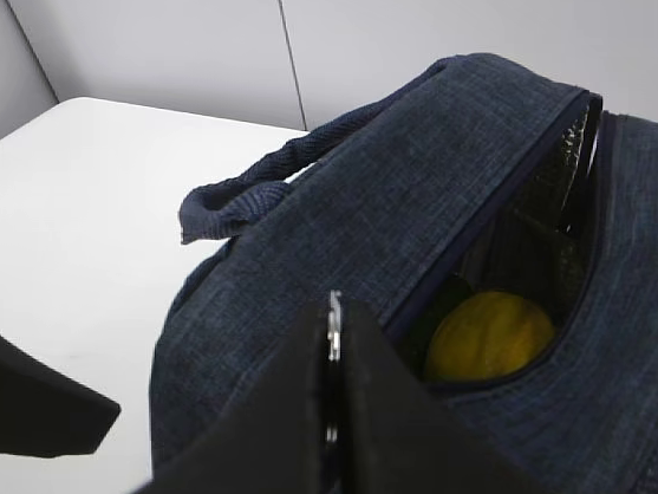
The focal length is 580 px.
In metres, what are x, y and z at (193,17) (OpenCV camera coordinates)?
(-0.150, -0.253, 0.634)

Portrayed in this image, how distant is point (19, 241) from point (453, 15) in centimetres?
42.8

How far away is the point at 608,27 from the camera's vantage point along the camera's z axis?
43.4cm

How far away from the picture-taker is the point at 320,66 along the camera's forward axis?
59.8 centimetres

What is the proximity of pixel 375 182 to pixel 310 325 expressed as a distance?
85 millimetres

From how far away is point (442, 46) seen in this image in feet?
1.690

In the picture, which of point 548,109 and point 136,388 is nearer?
point 548,109

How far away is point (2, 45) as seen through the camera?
0.755 m

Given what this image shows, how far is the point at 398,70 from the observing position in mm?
554

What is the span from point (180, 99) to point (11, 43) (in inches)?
9.57

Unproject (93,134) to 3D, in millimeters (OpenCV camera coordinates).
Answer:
(-264, -127, 653)

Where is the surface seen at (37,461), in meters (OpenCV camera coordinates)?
(-0.170, 0.125, 0.350)

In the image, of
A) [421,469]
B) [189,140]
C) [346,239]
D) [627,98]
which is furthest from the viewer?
[189,140]

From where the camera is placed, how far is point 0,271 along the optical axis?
0.493 metres

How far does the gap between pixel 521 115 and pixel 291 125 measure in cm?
50.1

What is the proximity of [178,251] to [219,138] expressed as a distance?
179mm

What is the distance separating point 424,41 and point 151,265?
12.15 inches

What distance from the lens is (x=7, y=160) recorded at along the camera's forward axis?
64.3 cm

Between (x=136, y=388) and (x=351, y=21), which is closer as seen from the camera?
(x=136, y=388)

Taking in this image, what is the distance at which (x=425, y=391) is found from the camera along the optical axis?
0.087 meters

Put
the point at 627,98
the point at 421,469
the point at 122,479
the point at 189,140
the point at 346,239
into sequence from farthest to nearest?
the point at 189,140, the point at 627,98, the point at 122,479, the point at 346,239, the point at 421,469

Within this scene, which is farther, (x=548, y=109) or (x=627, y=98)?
(x=627, y=98)

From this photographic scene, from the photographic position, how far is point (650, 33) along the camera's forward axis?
423 millimetres
